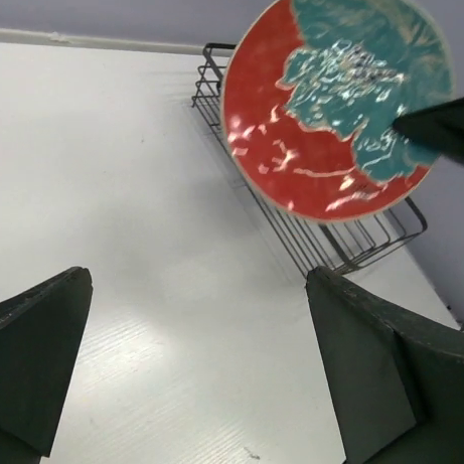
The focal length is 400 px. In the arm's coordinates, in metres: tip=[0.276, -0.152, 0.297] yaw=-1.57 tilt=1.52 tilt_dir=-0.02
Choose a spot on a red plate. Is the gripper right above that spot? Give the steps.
Red plate: pixel (342, 56)
Going straight down, the gripper lands at: (62, 410)
Offset right in the picture ≈ 0.145 m
Offset up in the picture ≈ 0.269 m
Picture right, in the arm's axes = (cos(yaw), sin(yaw)) = (cos(-1.57), sin(-1.57)) = (0.001, -1.000)
Picture up, in the arm's axes = (-sin(yaw), cos(yaw)) = (1.000, 0.001)
Move = offset right × picture right + offset up × picture up = 0.145 × (0.001, -1.000) + 0.269 × (1.000, 0.001) = (0.269, -0.145) m
Goal = tip + move = (0.276, -0.152) + (0.269, -0.145) = (0.545, -0.297) m
Length of the move = √(0.269² + (-0.145)²) = 0.306 m
Lined up (within 0.02 m)? 0.306 ≥ 0.02, so no
